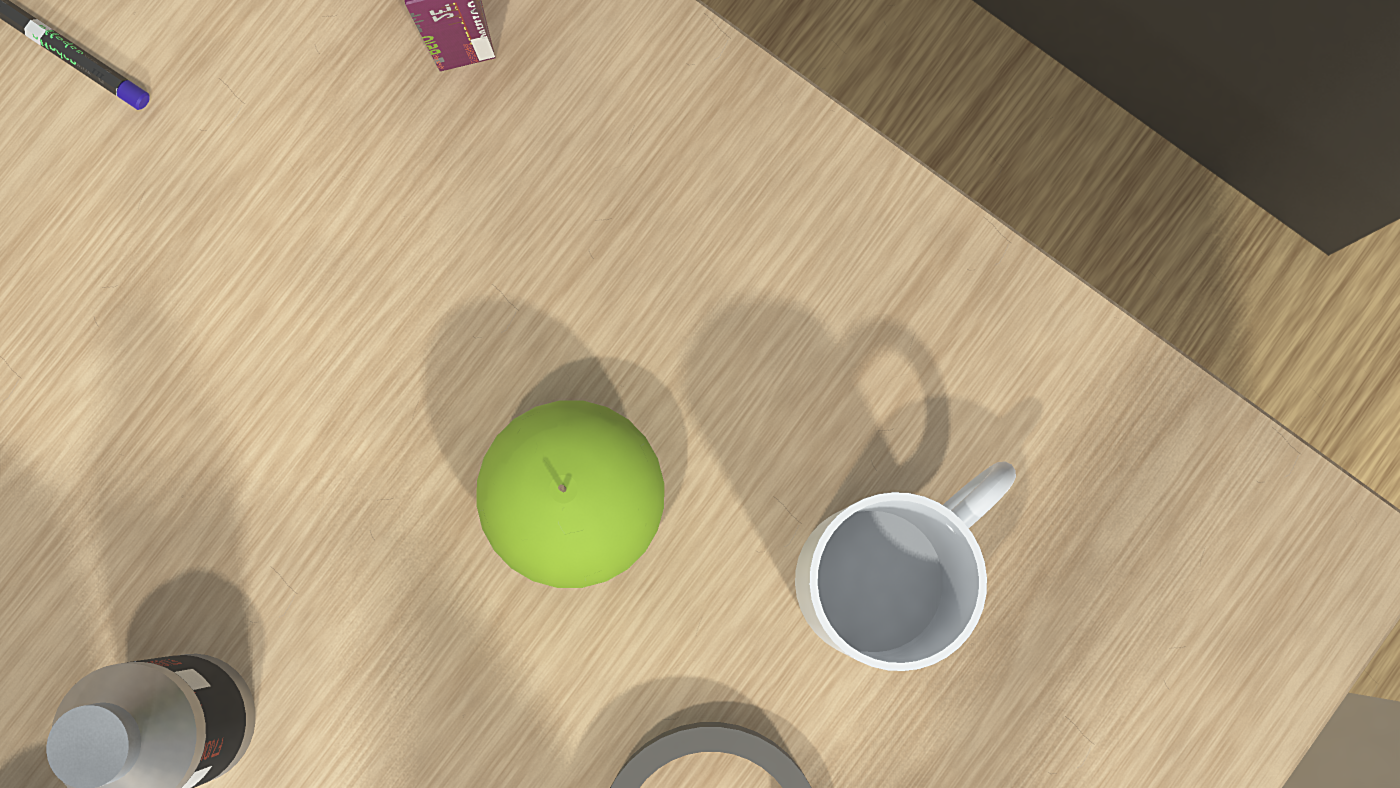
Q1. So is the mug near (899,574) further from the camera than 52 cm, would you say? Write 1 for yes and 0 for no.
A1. 1

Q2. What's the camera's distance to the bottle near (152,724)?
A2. 59 cm.

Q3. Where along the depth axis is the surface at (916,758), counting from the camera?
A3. 69 cm.

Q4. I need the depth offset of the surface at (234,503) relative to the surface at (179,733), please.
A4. 10 cm.

